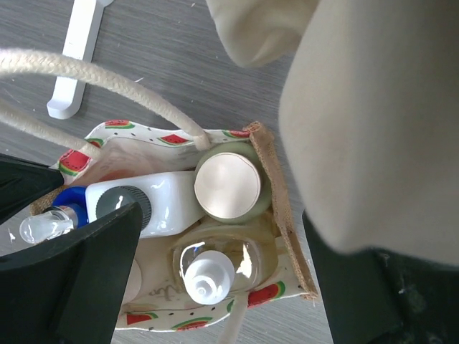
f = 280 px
Looking at the picture, what's the actual width of the white cap at 209,276 in inches? Answer: 1.2 inches.
Given the white cap at 209,276 and the white bottle at 165,195, return the one farther from the camera. Answer: The white bottle.
